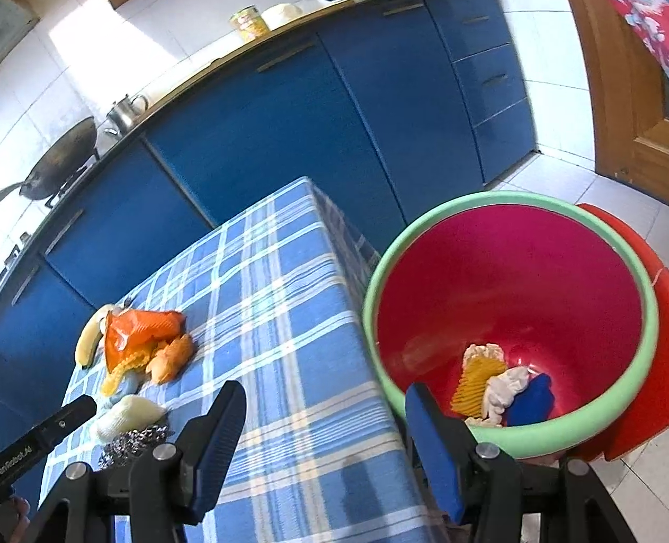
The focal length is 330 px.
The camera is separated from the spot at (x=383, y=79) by 0.755 m.
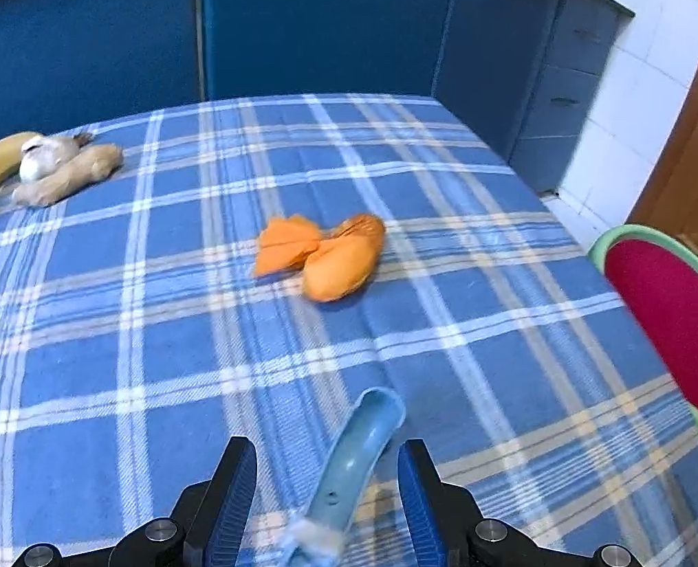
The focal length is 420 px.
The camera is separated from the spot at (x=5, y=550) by 0.101 m.
